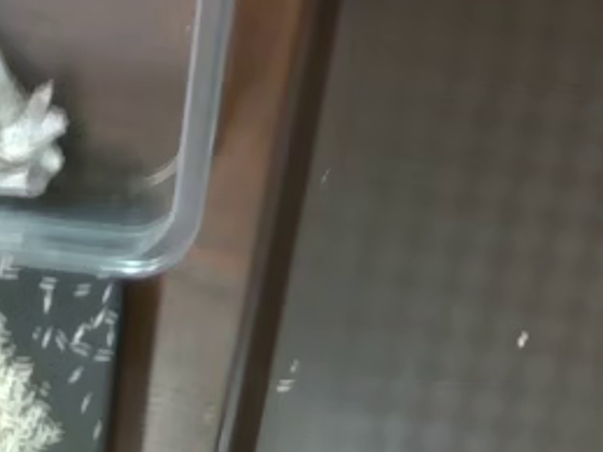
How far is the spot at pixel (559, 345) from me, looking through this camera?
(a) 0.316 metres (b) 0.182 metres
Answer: a
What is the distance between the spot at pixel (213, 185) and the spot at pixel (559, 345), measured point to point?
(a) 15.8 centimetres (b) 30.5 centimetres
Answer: a
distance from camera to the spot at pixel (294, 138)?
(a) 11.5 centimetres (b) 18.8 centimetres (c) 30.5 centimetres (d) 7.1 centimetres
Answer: c
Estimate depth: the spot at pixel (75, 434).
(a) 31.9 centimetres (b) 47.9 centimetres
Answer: a
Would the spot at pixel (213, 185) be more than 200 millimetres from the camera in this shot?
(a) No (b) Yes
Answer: b
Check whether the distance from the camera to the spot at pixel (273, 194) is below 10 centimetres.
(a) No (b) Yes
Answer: a
